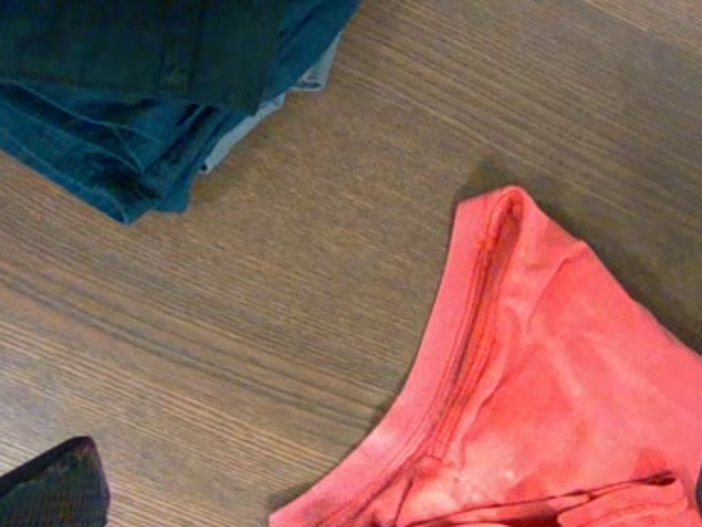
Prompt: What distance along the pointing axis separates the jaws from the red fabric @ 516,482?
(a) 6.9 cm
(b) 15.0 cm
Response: b

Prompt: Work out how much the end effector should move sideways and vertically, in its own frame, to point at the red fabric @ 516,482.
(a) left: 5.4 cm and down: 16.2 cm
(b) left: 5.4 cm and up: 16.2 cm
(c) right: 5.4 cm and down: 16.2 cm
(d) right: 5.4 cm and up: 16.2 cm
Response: c

